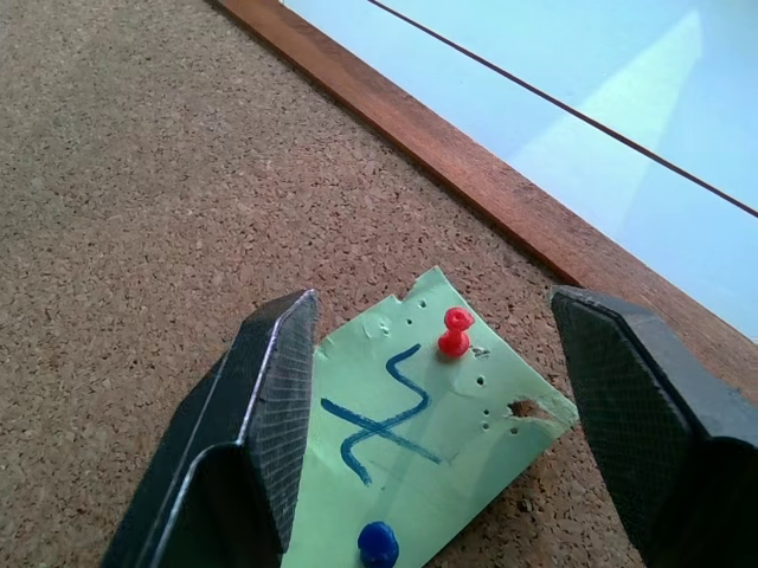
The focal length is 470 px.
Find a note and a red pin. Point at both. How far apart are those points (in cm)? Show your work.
Note: pixel (409, 456), depth ≈ 10.1 cm
Red pin: pixel (453, 331), depth ≈ 11.2 cm
Gap across the image ≈ 2.8 cm
Depth gap = 11.2 - 10.1 = 1.1 cm
Straight-line distance = √(gap across the image² + depth gap²) = √(2.8² + 1.1²) = 3.0 cm
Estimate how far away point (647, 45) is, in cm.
19.0
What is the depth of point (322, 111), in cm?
15.7
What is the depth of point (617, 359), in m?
0.07
